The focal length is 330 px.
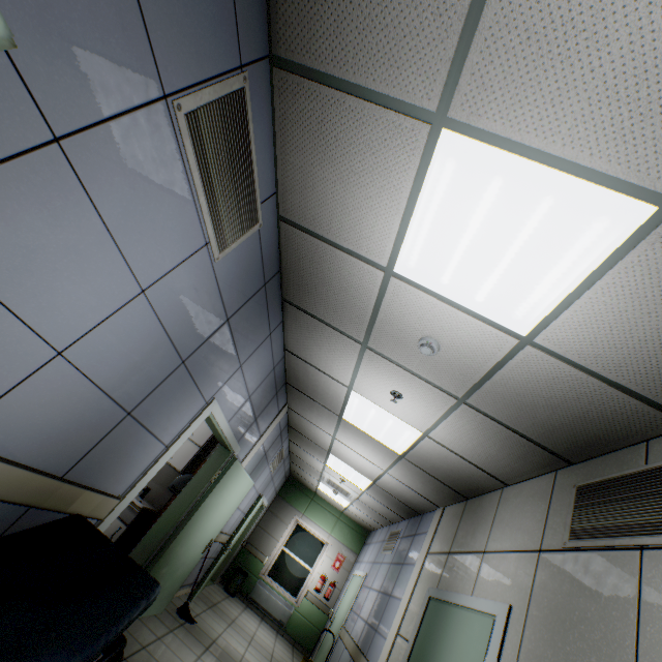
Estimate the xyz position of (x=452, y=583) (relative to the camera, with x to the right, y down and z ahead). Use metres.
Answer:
(1.31, 2.74, 3.58)

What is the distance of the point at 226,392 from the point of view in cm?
344

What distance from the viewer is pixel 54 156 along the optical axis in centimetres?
119

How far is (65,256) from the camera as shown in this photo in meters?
1.39

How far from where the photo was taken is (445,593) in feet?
11.7

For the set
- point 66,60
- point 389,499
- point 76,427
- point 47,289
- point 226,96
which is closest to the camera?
point 66,60

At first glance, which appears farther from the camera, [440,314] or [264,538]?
[264,538]

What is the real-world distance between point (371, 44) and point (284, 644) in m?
11.1

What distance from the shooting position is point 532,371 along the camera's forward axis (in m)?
2.29

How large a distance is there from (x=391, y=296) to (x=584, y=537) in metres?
2.08

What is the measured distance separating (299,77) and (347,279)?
1342 millimetres

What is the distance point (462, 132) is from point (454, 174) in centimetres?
19

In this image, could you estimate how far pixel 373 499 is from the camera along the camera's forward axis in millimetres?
7078

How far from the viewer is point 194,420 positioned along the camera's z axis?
3.09 m

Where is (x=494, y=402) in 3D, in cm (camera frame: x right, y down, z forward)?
(135, 59, 273)

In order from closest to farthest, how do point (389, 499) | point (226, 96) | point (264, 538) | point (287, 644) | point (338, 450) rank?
point (226, 96) < point (338, 450) < point (389, 499) < point (287, 644) < point (264, 538)

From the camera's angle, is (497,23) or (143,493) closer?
(497,23)

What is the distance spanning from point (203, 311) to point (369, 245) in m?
1.29

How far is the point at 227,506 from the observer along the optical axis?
16.6 feet

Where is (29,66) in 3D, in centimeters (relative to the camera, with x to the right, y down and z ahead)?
(-93, -82, 102)

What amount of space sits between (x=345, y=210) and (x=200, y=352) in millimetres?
1562

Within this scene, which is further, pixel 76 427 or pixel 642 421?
pixel 642 421

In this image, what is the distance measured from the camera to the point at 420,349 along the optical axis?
2.64 meters
